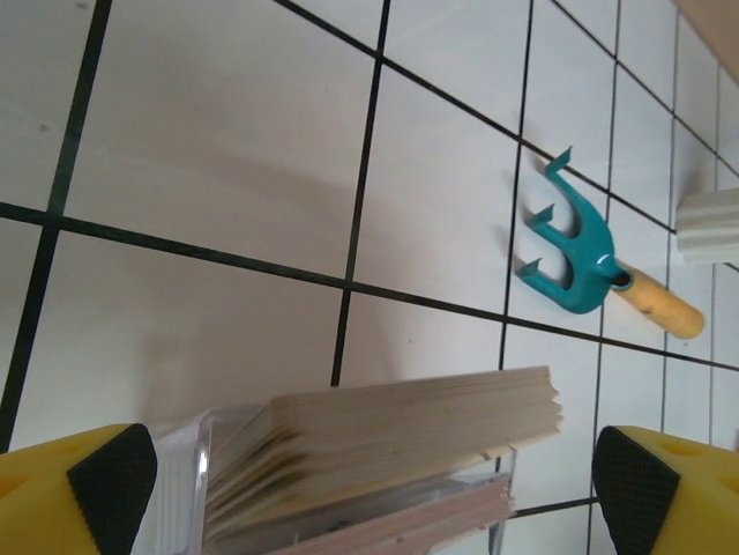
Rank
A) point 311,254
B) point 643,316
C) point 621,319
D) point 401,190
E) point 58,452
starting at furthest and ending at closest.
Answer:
point 643,316
point 621,319
point 401,190
point 311,254
point 58,452

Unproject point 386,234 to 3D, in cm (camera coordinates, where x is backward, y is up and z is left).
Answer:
(-19.5, 2.0, -0.8)

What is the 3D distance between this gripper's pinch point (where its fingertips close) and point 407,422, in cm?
0.9

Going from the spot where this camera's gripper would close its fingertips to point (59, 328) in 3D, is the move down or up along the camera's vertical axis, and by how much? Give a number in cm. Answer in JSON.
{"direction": "up", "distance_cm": 2.1}

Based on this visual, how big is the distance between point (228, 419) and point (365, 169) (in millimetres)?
110

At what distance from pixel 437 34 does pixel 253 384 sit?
18.0cm

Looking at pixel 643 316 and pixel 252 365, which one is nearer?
pixel 252 365

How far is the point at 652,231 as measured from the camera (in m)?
0.348

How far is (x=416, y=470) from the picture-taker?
99 mm

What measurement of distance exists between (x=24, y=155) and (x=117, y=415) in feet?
0.252

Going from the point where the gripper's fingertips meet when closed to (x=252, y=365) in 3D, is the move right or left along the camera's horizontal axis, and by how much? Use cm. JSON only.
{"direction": "left", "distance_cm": 4.1}

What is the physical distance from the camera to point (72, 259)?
0.128 m

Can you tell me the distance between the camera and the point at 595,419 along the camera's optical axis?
0.288m

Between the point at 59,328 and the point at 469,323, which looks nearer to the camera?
the point at 59,328

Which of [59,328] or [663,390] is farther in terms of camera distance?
[663,390]

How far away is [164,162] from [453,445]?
119 millimetres

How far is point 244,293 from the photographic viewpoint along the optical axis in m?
0.157

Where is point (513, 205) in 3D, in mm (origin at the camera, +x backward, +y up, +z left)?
(-247, 41, -79)

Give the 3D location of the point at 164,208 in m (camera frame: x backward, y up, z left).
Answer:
(-0.143, 0.022, 0.064)

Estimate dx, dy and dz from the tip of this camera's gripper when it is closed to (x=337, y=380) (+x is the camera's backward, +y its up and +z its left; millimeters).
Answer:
(-84, -5, 13)

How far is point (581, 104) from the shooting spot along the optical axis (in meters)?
0.293

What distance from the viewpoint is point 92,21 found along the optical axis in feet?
0.437

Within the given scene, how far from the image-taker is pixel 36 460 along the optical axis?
2.90 inches

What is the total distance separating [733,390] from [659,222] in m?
0.216

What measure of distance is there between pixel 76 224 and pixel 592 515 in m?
0.317

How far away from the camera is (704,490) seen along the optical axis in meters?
0.065

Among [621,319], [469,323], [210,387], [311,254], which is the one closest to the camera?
[210,387]
